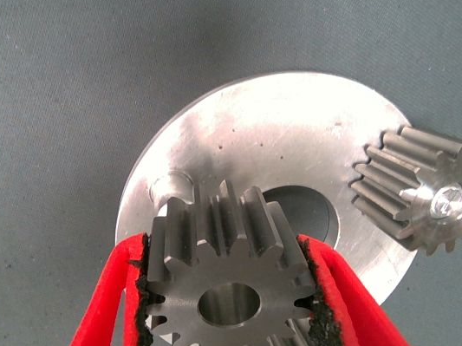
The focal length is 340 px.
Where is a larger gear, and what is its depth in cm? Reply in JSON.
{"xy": [230, 273], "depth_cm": 7.8}
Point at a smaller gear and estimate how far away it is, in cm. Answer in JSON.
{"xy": [408, 190], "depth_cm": 11.5}
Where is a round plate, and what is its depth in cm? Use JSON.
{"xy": [268, 132], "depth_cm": 12.8}
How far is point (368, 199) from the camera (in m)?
0.14
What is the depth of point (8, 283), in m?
0.14
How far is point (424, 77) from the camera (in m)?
0.14
